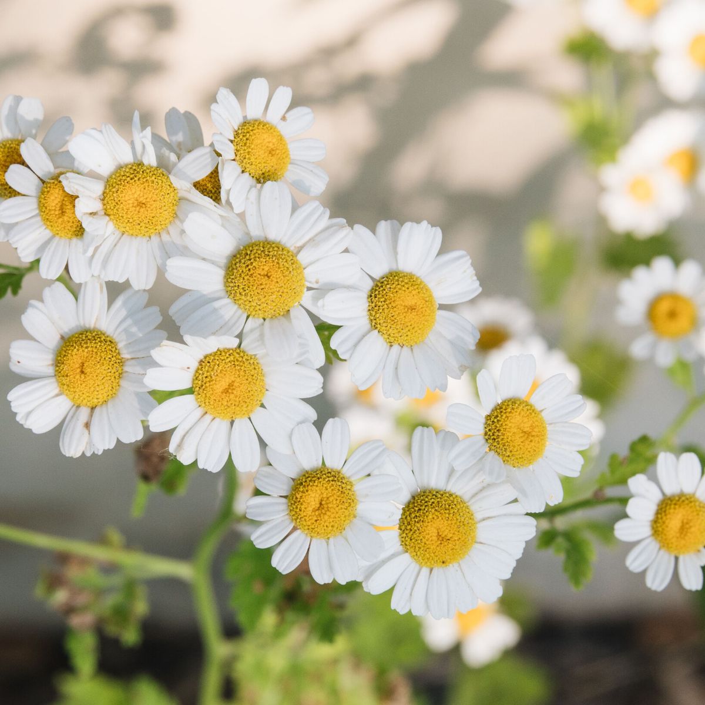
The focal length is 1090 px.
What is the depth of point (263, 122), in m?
0.12
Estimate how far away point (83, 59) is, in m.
0.15
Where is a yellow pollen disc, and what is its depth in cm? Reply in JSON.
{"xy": [265, 279], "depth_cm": 11.2}
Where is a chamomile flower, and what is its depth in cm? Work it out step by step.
Position in the image: (447, 533)
Endpoints: (437, 618), (457, 436)
Span in pixels = √((457 − 437)² + (618 − 436)²) = 183 px
Real span ≈ 2.0 cm
Depth = focal length × real span / span in pixels = 1090 × 2.0 / 183 = 11.9 cm
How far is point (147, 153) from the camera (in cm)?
11.4
